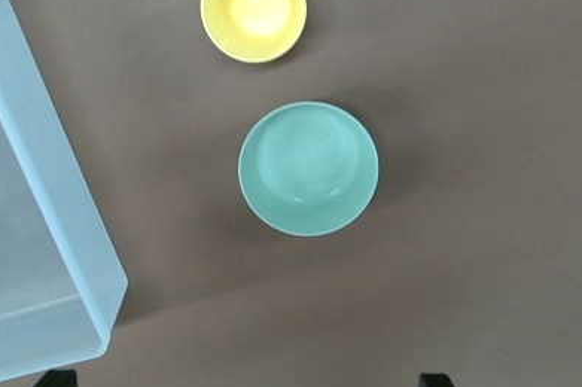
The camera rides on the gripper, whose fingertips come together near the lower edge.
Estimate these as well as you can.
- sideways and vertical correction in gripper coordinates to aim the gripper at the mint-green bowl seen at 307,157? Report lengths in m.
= 0.028 to the right, 0.037 up
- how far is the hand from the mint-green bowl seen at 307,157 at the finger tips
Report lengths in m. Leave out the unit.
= 0.372
